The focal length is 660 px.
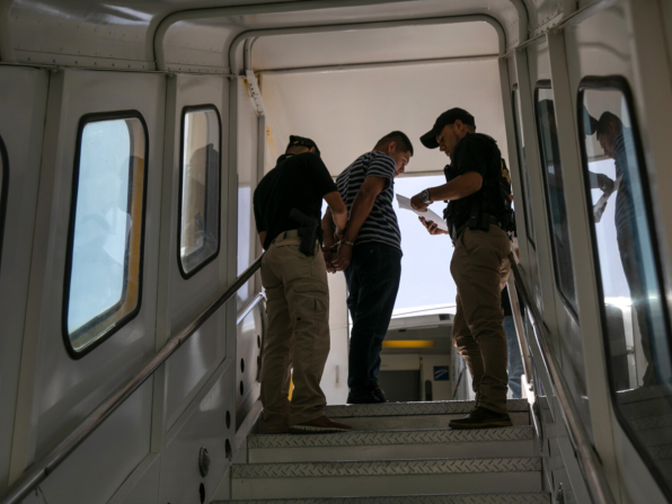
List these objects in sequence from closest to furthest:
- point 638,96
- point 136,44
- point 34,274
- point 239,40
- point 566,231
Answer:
point 638,96
point 34,274
point 566,231
point 136,44
point 239,40

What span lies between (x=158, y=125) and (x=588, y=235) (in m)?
2.03

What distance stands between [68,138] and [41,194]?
0.88ft

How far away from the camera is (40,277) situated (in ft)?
7.09

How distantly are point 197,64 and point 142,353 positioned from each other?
5.83ft

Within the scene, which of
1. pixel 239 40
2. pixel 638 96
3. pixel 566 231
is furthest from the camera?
pixel 239 40

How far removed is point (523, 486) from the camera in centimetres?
315

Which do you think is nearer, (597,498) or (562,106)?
(597,498)

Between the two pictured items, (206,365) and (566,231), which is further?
(206,365)

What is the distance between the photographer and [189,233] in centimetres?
355

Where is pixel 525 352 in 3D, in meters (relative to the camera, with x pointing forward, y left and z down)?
(4.16, -1.21, 0.64)

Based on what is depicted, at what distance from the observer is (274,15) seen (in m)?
4.04

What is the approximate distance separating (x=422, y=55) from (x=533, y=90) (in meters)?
2.14

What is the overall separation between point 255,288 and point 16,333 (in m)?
2.61

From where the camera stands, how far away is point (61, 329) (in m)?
2.30

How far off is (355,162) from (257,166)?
0.85 m

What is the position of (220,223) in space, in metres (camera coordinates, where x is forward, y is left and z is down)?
(3.92, 0.68, -0.17)

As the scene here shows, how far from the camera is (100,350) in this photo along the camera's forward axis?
254 centimetres

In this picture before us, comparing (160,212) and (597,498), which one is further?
(160,212)

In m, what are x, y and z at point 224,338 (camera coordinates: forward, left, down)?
(3.83, 0.64, 0.50)

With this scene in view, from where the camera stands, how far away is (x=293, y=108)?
5.71 metres

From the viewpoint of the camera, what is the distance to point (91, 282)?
256 cm

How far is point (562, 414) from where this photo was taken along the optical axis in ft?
7.89
